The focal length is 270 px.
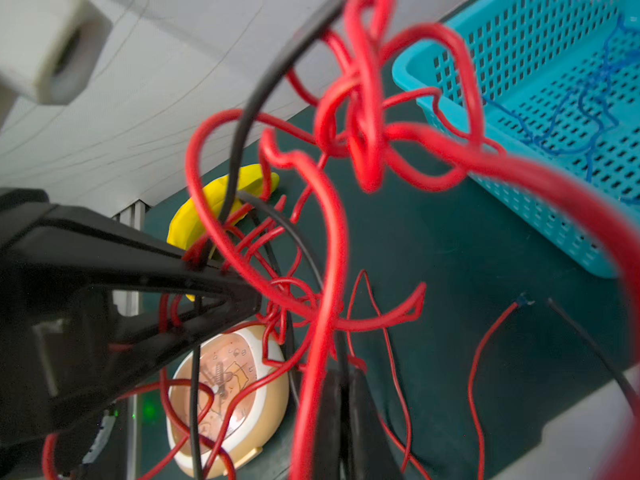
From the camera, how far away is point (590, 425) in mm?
90

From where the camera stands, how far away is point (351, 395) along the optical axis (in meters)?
0.080

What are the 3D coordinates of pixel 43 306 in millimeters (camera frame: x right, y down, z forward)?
(-84, 19, 92)

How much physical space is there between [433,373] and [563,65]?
0.367 meters

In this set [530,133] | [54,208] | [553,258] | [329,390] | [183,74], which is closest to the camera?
[329,390]

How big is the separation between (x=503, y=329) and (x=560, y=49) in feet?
1.043

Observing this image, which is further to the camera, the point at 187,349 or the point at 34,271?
the point at 187,349

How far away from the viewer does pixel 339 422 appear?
0.233 ft

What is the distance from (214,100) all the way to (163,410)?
0.394 metres

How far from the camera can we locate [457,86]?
0.269m

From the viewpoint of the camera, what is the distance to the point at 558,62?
0.948 ft

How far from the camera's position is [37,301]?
9.1 cm

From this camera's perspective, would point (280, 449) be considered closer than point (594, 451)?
No

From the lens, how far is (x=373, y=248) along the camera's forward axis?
0.280 metres

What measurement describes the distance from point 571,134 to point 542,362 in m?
0.218

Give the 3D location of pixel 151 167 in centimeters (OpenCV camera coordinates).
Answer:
(-27.5, -11.3, 47.1)

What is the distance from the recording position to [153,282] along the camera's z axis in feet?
0.356

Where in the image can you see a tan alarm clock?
(229, 395)
